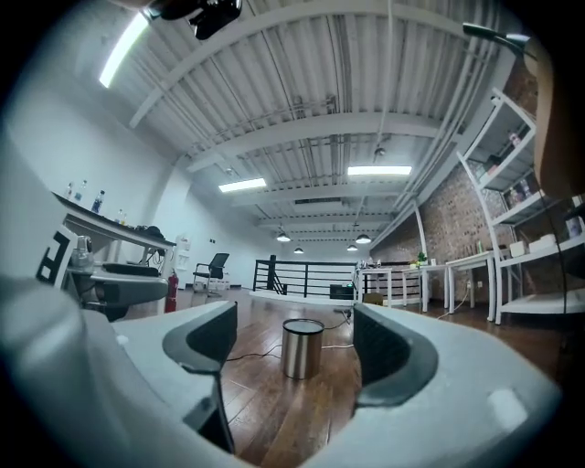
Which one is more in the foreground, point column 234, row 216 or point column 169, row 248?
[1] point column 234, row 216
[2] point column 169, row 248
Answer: [2]
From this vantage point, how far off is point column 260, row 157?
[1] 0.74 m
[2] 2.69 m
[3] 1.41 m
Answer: [2]
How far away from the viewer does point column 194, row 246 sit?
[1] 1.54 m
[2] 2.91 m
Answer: [2]
